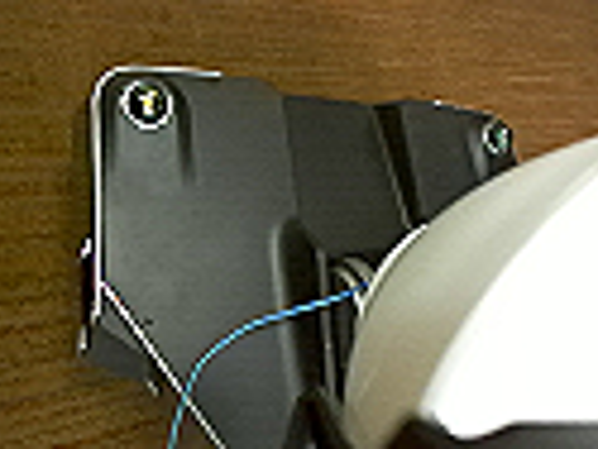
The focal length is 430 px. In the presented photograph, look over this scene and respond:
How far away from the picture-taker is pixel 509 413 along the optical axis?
0.399 feet

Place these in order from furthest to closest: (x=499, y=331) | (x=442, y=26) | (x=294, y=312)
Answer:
(x=442, y=26)
(x=294, y=312)
(x=499, y=331)

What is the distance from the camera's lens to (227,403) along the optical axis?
425mm

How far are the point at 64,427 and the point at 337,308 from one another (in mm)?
416

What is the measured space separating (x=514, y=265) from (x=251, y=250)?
1.227 ft

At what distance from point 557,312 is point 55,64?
2.329ft

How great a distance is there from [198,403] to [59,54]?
0.542 m

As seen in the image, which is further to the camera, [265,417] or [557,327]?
[265,417]

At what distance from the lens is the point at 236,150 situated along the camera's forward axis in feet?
1.666

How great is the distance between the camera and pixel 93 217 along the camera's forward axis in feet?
1.399

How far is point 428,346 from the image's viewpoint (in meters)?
0.131

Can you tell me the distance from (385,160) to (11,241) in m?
0.565

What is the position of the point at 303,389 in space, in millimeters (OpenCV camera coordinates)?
(4, 168, 441)

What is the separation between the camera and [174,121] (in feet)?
1.589

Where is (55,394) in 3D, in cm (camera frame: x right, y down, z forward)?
(-32.2, 22.5, 55.4)

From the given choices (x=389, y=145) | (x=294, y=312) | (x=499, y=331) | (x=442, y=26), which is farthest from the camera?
(x=442, y=26)

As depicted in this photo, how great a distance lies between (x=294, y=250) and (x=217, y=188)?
11.1cm

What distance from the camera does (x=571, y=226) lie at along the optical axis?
12.3cm

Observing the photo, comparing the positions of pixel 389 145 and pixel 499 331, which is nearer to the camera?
pixel 499 331

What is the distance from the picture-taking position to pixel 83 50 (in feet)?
2.038

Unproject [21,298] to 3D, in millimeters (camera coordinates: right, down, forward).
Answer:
(-395, 106, 595)

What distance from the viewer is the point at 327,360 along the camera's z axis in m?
0.441

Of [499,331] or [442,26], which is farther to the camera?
[442,26]
